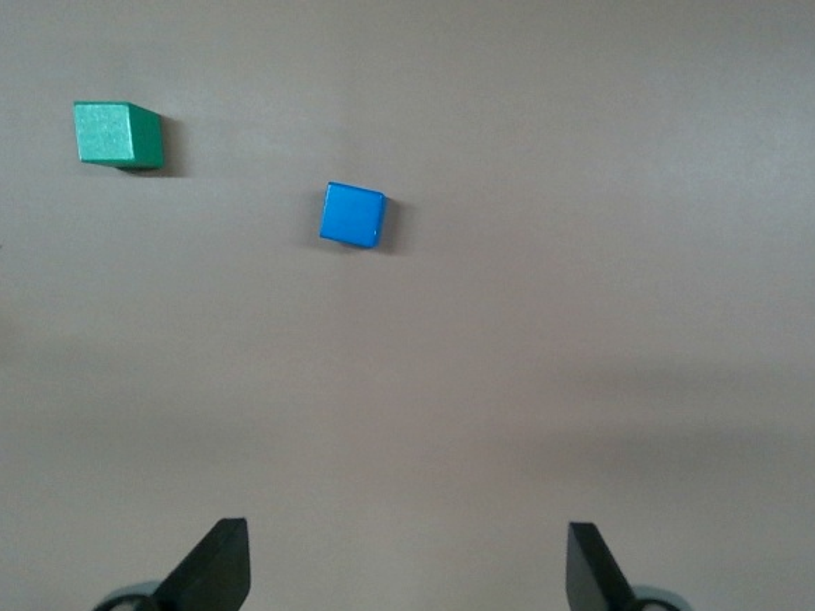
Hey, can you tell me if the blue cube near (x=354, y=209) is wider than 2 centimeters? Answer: Yes.
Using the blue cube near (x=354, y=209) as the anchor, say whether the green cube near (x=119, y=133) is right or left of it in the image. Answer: Left.
